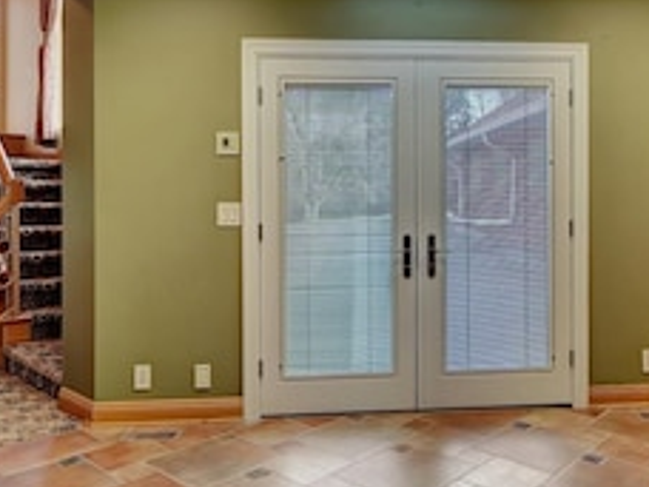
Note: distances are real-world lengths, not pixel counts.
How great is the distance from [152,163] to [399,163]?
1.34 m

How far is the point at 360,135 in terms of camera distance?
12.3 feet

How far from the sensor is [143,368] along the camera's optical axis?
3.89m

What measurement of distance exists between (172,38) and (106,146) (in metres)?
0.67

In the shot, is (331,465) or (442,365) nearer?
(331,465)

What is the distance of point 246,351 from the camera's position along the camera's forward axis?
3.86 metres

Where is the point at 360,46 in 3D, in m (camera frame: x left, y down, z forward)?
(-0.22, -1.09, 3.63)

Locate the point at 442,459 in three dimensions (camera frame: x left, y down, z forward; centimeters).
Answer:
(-58, 99, 321)

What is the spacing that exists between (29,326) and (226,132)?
2400 mm

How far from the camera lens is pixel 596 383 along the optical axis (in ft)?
12.5

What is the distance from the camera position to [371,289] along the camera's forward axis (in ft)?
12.6

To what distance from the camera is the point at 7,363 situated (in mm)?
5076

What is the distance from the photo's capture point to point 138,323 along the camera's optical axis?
388 centimetres

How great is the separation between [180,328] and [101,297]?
443 millimetres

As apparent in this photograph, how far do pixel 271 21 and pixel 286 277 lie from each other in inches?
55.3

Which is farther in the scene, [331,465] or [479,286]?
[479,286]

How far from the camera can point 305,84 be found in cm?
371

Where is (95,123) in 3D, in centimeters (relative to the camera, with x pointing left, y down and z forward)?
(117, -66, 376)

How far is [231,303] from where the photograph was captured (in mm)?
3861

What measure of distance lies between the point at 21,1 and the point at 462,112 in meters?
6.80
